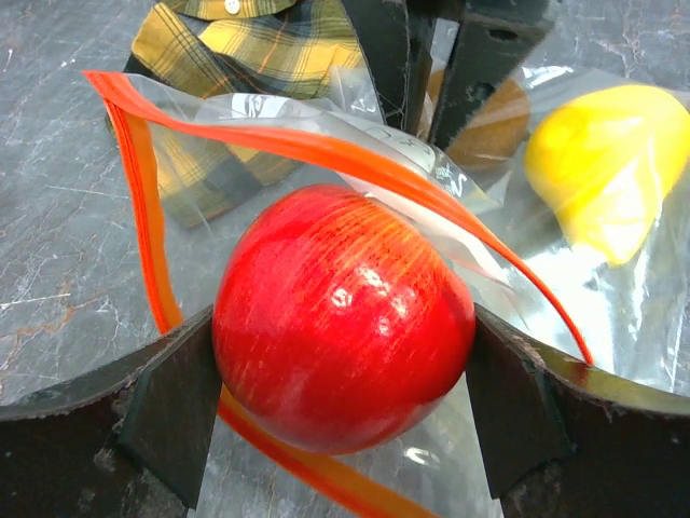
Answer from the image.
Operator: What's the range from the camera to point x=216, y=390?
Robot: About 13.0 centimeters.
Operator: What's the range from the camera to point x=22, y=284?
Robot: About 24.0 centimeters.
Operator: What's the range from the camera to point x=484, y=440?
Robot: About 12.3 centimeters.
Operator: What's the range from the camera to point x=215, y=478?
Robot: About 18.3 centimeters.
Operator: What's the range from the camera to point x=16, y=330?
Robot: About 22.5 centimeters.
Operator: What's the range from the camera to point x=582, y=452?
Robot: About 7.1 centimeters.
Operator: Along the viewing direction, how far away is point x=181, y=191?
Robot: About 26.8 centimeters.
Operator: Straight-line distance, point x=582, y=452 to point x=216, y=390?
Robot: About 10.1 centimeters.
